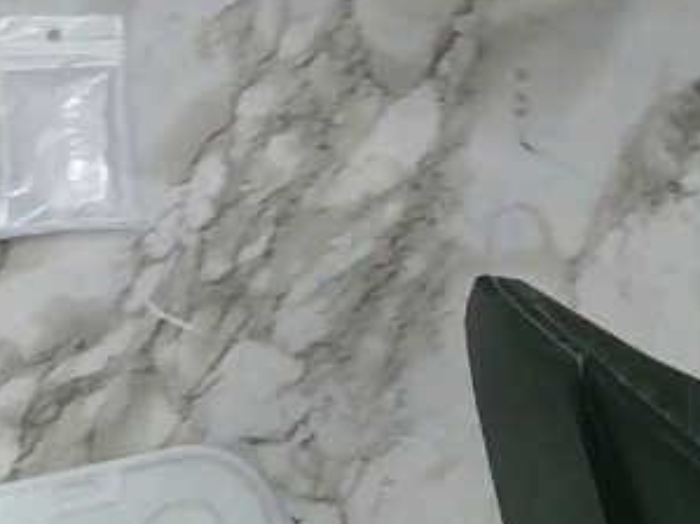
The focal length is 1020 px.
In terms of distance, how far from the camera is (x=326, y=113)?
446 millimetres

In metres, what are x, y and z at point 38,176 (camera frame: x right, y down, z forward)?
(-0.128, -0.035, 0.402)

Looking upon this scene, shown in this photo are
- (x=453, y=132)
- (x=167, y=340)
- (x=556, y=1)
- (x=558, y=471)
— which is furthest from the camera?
(x=556, y=1)

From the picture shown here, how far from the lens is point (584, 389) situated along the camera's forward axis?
0.358 ft

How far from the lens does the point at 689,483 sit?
3.46 inches

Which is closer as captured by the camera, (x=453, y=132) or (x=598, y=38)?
(x=453, y=132)

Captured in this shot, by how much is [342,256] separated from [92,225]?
0.346 feet

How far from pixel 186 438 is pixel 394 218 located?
12.8 cm

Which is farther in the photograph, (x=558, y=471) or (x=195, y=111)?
(x=195, y=111)

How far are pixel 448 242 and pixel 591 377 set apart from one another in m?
0.34

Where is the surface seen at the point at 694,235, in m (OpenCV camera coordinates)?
(0.152, -0.013, 0.475)

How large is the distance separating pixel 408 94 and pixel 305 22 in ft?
0.19

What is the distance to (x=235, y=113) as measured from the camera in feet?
1.43

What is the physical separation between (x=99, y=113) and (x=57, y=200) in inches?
1.65

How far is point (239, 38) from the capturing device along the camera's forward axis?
1.457ft

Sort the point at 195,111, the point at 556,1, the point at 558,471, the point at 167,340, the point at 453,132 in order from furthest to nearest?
1. the point at 556,1
2. the point at 453,132
3. the point at 195,111
4. the point at 167,340
5. the point at 558,471

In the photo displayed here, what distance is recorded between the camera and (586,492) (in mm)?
110

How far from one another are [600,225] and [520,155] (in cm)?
4.6

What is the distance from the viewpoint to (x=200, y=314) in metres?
0.41

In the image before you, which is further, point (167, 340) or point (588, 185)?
point (588, 185)

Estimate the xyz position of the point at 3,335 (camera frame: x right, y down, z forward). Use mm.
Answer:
(-136, 29, 388)

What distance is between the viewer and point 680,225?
475mm

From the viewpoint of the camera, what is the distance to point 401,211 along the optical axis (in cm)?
44.3
